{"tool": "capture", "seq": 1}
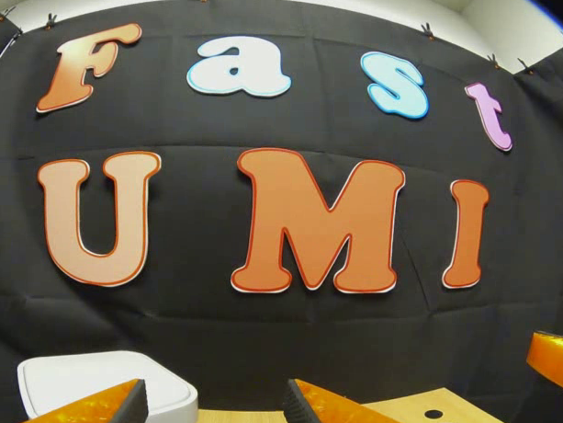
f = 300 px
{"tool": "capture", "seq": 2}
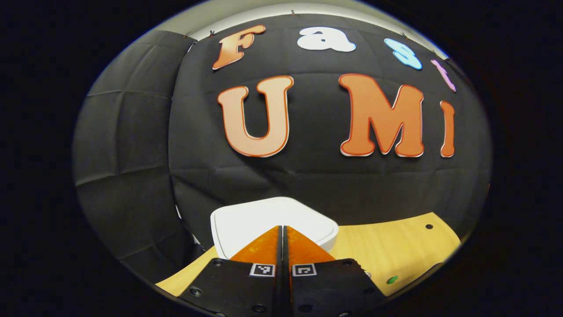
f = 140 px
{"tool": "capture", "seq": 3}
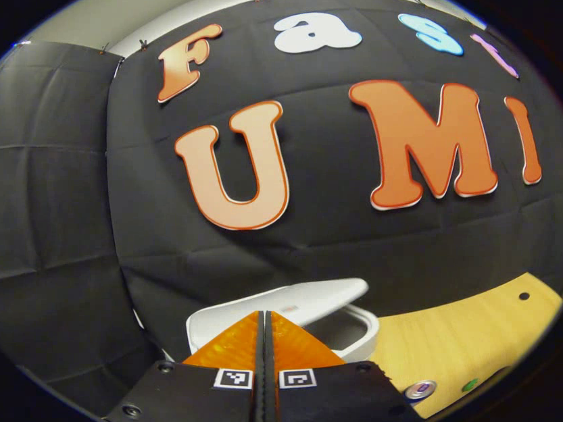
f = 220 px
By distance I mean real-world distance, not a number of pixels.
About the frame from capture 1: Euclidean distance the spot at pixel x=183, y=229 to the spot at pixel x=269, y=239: 178 millimeters
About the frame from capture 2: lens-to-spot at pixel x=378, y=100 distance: 363 millimeters
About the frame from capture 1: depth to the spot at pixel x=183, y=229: 565 millimeters
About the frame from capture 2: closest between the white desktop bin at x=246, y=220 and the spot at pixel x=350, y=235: the white desktop bin at x=246, y=220
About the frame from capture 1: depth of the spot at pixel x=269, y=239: 588 millimeters
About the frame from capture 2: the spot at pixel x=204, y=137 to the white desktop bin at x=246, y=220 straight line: 480 millimeters
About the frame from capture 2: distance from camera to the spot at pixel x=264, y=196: 562 millimeters
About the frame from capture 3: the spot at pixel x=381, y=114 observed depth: 401 millimeters
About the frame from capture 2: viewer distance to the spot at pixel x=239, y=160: 541 millimeters
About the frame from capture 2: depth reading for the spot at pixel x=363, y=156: 425 millimeters
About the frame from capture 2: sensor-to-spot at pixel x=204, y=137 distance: 552 millimeters
